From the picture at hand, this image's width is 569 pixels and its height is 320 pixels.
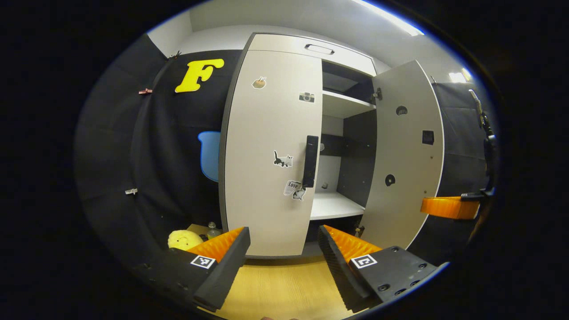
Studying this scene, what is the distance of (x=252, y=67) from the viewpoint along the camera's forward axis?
33.3 cm

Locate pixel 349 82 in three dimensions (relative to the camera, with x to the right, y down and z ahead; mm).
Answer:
(305, -411, 507)

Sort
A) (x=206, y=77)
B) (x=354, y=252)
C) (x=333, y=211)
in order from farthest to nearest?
1. (x=206, y=77)
2. (x=333, y=211)
3. (x=354, y=252)

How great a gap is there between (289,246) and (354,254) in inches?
17.10

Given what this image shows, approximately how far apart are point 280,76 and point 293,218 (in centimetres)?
49.0

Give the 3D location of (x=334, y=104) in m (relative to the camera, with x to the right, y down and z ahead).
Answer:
(0.203, -0.256, 0.494)

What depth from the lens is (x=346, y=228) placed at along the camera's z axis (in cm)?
56.5

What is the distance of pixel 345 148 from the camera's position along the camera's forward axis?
674 millimetres

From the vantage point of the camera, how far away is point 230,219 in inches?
14.87

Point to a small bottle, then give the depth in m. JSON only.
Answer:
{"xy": [213, 230], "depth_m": 0.502}

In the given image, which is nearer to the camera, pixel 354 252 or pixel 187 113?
pixel 354 252

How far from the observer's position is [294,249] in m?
0.43

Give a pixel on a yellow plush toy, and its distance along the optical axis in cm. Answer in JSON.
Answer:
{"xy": [182, 240], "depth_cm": 41.9}

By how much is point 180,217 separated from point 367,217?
1.04 meters

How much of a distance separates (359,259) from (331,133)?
0.71 meters

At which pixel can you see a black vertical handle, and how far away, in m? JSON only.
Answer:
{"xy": [310, 161], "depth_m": 0.353}

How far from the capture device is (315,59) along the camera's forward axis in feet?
1.18

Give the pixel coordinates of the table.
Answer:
(275, 288)

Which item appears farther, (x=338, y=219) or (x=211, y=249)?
(x=338, y=219)

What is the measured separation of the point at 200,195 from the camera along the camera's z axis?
70.5 cm

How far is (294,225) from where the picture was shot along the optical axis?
1.348ft
